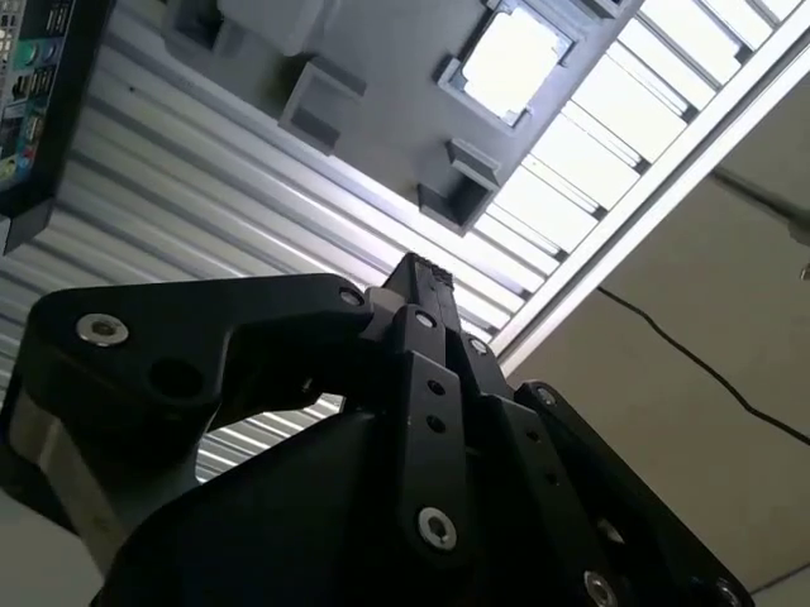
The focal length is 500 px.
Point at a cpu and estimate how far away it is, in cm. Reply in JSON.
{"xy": [513, 57], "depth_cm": 27.6}
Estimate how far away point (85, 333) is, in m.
0.07
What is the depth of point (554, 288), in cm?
37.9
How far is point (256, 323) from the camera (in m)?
0.09
